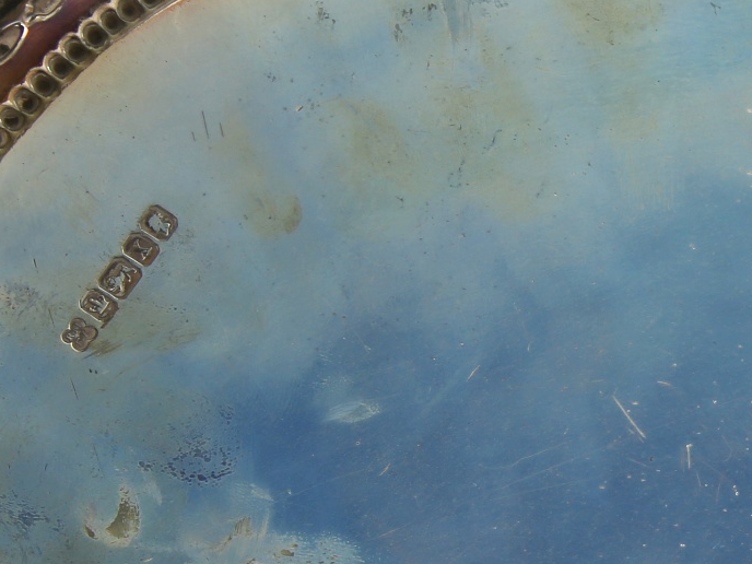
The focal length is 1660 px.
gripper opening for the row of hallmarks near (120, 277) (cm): 0.5
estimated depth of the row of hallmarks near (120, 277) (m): 0.218
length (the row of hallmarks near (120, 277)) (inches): 0.9
